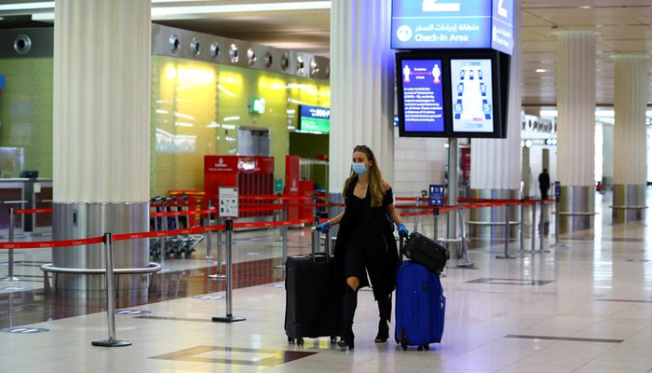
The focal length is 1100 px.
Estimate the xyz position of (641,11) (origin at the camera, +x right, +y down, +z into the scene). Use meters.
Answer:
(7.67, -4.25, 26.81)

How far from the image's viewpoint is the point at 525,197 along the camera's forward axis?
2297 inches

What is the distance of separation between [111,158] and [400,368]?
5.39 metres

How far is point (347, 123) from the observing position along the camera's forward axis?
15633 mm

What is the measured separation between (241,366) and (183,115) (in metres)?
17.3

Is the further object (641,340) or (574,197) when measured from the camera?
(574,197)

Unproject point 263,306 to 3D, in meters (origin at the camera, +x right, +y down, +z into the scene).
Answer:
(-0.65, 1.23, 11.38)

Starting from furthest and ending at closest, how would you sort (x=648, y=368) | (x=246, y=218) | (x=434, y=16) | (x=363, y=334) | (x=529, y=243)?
1. (x=246, y=218)
2. (x=529, y=243)
3. (x=434, y=16)
4. (x=363, y=334)
5. (x=648, y=368)

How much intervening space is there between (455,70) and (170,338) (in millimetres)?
8139

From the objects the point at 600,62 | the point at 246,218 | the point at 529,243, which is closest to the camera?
the point at 529,243

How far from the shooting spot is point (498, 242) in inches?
851

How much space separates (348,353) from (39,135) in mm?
17700

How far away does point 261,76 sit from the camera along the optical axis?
27.8 meters

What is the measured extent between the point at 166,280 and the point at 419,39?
5.01 meters

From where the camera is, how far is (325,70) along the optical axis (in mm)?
31375

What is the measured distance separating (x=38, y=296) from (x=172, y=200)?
25.6 feet

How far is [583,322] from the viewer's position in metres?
10.2

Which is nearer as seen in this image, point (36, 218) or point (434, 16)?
point (434, 16)

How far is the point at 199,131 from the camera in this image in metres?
25.3

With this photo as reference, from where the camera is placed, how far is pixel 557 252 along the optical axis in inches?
762

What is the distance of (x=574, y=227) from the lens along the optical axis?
27.9 m

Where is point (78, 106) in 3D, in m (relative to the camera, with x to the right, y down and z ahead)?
(-2.70, -0.87, 12.04)

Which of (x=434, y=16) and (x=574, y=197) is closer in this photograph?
(x=434, y=16)
